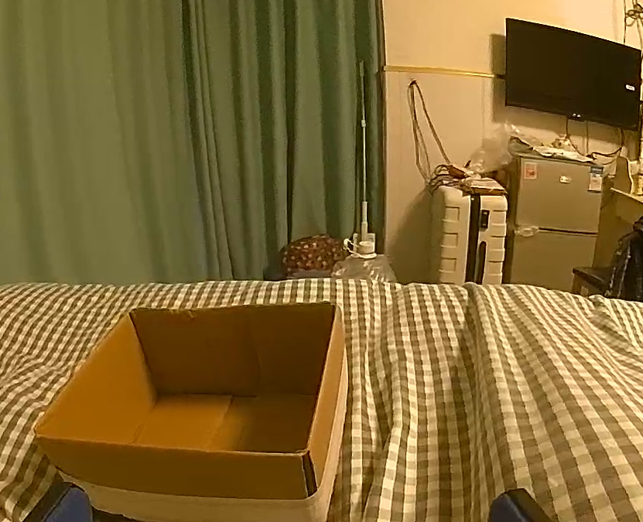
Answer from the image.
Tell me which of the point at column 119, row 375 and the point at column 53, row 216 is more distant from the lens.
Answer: point at column 53, row 216
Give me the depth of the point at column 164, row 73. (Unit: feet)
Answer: 6.3
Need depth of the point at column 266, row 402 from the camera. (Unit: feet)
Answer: 1.5
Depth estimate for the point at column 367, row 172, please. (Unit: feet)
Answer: 7.7
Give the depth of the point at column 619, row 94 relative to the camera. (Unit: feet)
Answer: 6.3
